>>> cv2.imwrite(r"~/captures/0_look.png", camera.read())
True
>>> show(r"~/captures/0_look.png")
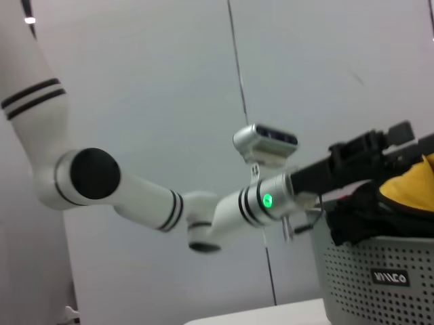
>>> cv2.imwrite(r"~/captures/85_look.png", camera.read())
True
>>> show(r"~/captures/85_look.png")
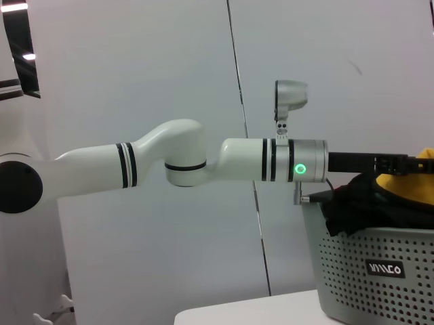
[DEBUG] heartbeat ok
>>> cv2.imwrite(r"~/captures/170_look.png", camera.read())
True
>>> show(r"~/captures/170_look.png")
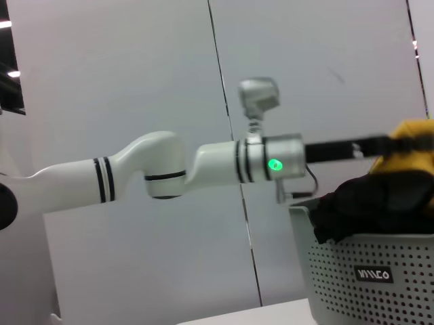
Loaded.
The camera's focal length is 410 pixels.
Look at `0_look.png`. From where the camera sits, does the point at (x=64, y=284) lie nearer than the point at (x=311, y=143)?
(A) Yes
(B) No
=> (B)
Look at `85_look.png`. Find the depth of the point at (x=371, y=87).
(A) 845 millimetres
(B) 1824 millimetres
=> (A)
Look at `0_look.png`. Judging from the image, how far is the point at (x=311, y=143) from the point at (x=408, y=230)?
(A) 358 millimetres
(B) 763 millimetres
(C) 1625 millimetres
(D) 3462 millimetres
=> (A)
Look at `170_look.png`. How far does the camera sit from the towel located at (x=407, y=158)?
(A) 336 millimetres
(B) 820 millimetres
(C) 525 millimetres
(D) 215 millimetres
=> (C)
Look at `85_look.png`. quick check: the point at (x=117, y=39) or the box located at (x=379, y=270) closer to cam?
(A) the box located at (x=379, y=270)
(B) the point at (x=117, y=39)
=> (A)
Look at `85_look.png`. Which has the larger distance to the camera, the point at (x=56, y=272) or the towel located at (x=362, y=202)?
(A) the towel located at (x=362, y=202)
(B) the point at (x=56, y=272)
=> (B)
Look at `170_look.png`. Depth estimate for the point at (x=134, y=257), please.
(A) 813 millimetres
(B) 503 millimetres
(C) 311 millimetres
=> (A)
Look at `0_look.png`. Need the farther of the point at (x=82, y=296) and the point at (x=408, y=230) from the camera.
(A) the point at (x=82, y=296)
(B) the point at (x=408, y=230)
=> (A)
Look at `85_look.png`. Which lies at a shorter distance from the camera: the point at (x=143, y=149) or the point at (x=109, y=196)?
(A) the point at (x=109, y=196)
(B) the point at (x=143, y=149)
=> (B)
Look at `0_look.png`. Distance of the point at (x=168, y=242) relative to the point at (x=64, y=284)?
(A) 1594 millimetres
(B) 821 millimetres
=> (A)
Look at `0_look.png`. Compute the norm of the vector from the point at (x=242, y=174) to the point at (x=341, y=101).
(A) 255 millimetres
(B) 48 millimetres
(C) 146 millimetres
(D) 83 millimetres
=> (A)
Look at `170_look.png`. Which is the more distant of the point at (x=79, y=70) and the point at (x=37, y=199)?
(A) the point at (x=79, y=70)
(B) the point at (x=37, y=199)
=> (A)
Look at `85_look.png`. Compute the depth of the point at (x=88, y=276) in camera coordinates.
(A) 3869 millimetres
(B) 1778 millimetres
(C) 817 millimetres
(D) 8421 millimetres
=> (C)
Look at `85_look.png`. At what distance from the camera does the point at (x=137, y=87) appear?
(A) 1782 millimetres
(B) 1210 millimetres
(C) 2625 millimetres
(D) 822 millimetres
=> (D)
